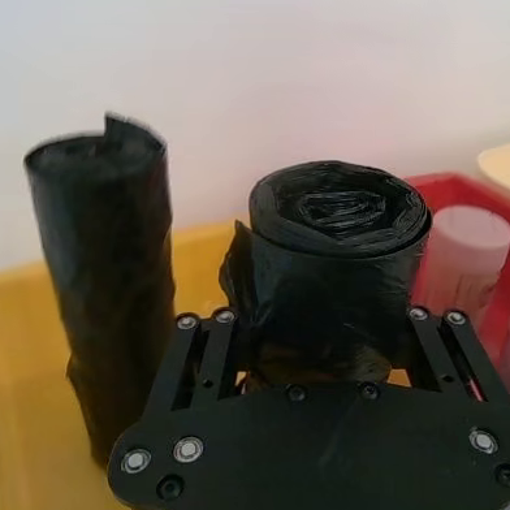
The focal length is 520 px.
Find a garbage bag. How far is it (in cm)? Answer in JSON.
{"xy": [99, 185], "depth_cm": 16.8}
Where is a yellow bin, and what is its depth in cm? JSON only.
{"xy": [33, 482], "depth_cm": 24.3}
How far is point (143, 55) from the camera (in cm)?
32.9
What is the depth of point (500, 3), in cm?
47.3
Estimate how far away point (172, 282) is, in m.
0.216
